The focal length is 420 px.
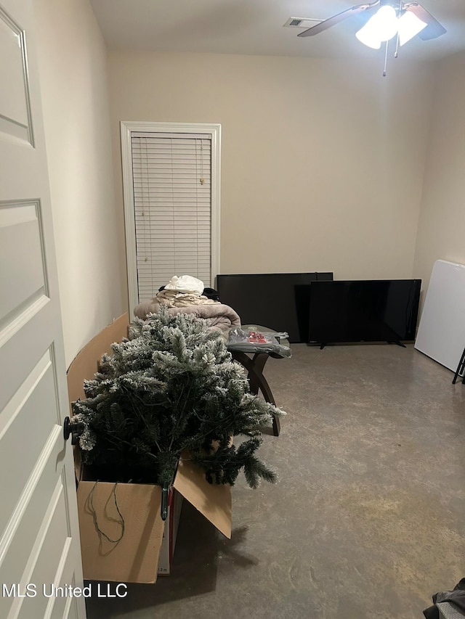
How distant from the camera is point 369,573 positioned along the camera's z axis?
72.3 inches

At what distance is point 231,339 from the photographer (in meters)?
2.91

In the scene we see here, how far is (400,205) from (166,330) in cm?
366

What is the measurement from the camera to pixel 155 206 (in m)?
4.32

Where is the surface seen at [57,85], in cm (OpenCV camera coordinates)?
(-82, -104, 197)

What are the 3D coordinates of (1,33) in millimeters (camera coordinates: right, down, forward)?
(-439, -524, 802)

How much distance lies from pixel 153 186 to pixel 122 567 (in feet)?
11.5

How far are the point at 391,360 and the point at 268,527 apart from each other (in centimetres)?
261

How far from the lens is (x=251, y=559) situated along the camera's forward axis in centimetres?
190

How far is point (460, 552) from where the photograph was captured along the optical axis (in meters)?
1.95

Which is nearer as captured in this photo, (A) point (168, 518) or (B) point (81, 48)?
(A) point (168, 518)

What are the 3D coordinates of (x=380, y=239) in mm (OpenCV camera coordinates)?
(1650, -787, 4715)

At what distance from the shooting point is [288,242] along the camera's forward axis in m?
4.57

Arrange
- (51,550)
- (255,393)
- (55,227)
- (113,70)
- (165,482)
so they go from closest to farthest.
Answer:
(51,550) < (165,482) < (55,227) < (255,393) < (113,70)

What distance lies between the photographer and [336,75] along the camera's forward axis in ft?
13.8

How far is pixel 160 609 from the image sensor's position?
1656mm

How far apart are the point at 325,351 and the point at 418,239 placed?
1676 millimetres

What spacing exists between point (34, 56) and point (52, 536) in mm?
1180

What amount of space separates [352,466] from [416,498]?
15.1 inches

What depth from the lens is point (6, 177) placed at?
80 cm

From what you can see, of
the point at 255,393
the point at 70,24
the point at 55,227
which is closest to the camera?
the point at 55,227

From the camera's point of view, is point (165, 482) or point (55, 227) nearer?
point (165, 482)

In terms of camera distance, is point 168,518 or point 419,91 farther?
point 419,91
